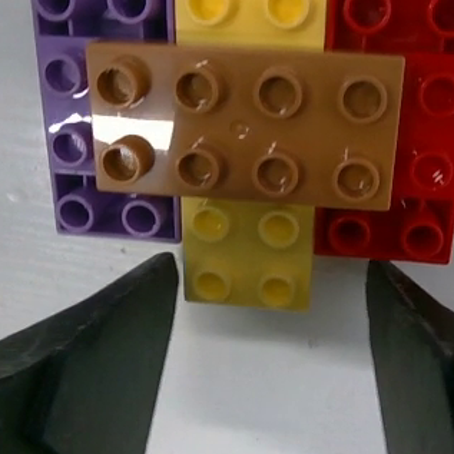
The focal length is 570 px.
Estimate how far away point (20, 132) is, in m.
0.149
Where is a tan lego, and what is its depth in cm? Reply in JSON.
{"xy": [218, 123], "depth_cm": 11.1}
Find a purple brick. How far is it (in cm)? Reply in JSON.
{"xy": [85, 211], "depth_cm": 13.7}
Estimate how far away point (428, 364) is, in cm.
8.1
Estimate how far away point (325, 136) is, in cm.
11.0
